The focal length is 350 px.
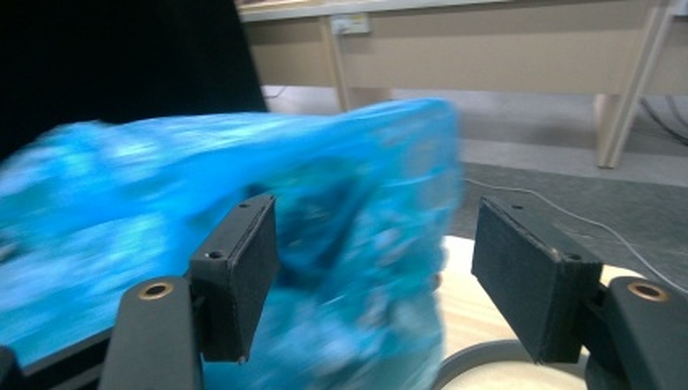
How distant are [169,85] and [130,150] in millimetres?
1508

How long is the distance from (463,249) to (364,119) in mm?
411

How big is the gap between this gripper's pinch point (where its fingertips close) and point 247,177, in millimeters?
42

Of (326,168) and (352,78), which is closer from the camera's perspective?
(326,168)

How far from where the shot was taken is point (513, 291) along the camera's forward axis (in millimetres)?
86

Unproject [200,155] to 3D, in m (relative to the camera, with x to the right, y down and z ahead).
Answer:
(-0.047, -0.013, 0.116)

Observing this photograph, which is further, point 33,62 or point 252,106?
point 252,106

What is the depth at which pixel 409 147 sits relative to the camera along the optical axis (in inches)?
5.00

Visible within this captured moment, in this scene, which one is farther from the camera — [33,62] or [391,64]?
[391,64]

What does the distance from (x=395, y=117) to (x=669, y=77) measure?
1.57 metres

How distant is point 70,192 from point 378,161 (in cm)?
10.4

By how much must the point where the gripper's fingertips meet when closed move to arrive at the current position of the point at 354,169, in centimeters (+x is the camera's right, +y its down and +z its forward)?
(-0.5, -1.5, 0.8)

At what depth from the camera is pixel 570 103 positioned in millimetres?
1894

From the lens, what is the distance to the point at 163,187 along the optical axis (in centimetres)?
11.3

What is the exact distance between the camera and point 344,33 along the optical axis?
1.60 m

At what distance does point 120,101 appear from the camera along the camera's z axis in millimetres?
1309

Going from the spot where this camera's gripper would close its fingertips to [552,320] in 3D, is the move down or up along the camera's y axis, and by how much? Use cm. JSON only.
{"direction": "down", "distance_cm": 2.0}

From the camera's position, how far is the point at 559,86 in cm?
137.3

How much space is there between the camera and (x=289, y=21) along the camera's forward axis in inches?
65.97

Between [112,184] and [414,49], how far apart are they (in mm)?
1582

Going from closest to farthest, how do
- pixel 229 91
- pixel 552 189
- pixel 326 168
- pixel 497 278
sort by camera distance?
pixel 497 278 → pixel 326 168 → pixel 552 189 → pixel 229 91

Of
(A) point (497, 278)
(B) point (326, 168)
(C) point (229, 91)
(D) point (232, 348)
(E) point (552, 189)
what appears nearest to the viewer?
(D) point (232, 348)

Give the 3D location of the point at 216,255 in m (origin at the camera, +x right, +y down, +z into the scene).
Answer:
(-0.025, 0.012, 0.069)

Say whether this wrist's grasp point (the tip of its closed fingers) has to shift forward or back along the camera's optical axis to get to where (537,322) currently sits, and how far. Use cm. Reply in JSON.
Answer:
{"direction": "back", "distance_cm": 3.5}

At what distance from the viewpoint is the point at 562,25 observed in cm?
124.0

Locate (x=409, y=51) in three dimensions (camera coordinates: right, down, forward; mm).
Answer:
(288, -627, 1535)

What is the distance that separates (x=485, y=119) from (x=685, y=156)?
829 mm
